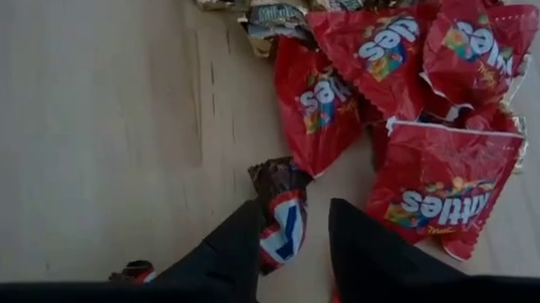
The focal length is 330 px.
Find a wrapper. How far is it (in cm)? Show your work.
Location: (280, 183)
Edge pixels: (278, 159), (290, 257)
Apparent size = √((290 - 278)² + (257 - 159)²) = 99 px
Physical size ≈ 4.1 cm
Depth = focal length × physical size / apparent size = 330 × 4.1 / 99 = 13.7 cm
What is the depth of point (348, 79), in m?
0.144
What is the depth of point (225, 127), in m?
0.157
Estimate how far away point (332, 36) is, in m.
0.154
